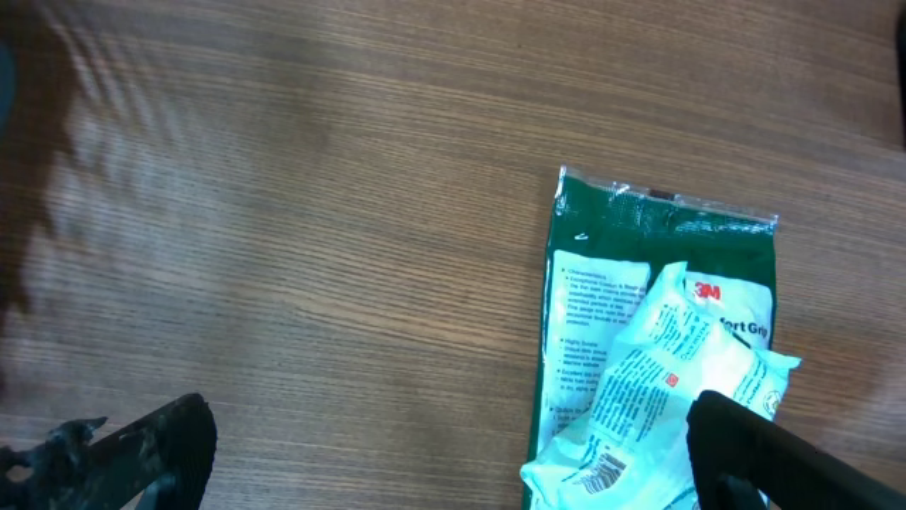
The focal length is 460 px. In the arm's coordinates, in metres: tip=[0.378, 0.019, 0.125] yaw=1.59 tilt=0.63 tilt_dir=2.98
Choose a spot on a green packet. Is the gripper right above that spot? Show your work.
Green packet: at (627, 228)
Going straight down, the gripper lands at: (416, 368)
Gap right in the image: about 0.110 m
Gap up in the image: about 0.074 m
Image right, in the arm's axes = (cos(yaw), sin(yaw)) = (cos(1.59), sin(1.59)) = (-0.019, 1.000)
Image up, in the arm's axes = (-sin(yaw), cos(yaw)) = (-1.000, -0.019)
Move = gap right * image right + gap up * image up = 0.110 * (-0.019, 1.000) + 0.074 * (-1.000, -0.019) = (-0.076, 0.109) m
Target = tip + move = (0.378, 0.019) + (-0.076, 0.109) = (0.302, 0.128) m
Distance to move = sqrt((-0.076)^2 + 0.109^2) = 0.133 m
Lined up (within 0.02 m)? 0.133 >= 0.02, so no
